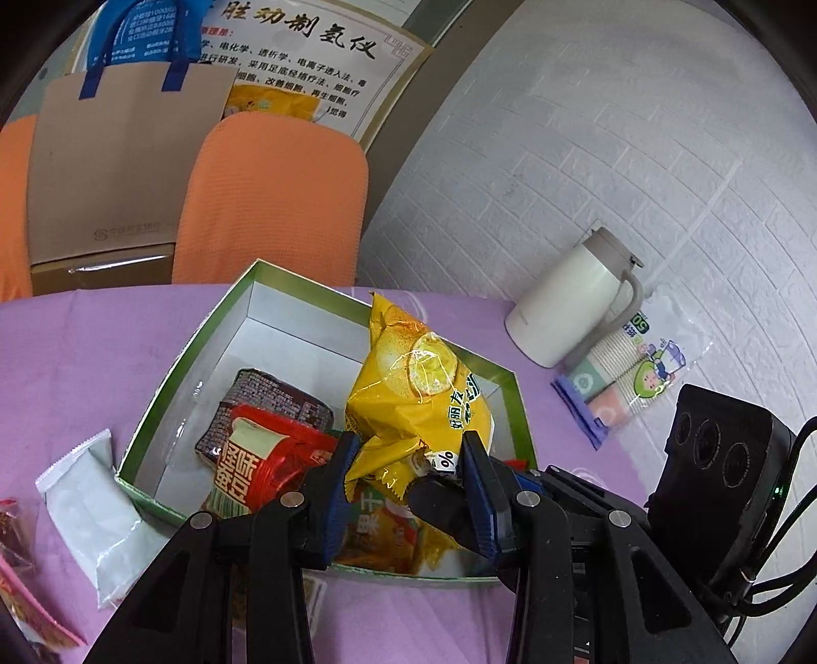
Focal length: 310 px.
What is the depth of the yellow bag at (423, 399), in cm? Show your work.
Real span ≈ 7.3 cm
Edge pixels: (398, 502), (439, 338)
Span in the image = √((439 - 398)² + (502 - 338)²) = 169 px
Depth = focal length · real span / span in the image = 310 · 7.3 / 169 = 13.4 cm
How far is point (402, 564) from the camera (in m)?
0.17
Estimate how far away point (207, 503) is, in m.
0.14
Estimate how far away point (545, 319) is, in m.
0.48
